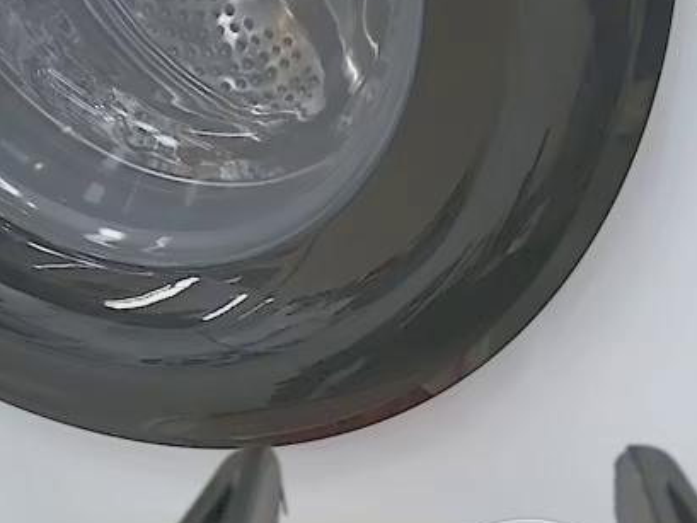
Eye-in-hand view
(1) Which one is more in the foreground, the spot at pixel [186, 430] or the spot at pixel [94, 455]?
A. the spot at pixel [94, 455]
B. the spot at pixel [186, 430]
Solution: B
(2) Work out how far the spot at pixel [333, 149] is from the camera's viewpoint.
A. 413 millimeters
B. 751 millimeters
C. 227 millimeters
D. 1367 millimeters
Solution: A
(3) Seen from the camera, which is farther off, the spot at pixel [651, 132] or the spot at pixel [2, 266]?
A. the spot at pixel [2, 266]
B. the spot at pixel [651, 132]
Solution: A
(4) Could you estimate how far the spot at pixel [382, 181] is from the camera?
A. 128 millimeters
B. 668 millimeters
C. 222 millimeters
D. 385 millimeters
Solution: D
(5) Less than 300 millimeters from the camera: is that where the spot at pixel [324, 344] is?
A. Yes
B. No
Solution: B
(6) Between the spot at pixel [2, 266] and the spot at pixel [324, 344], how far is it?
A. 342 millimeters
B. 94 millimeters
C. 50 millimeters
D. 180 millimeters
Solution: D
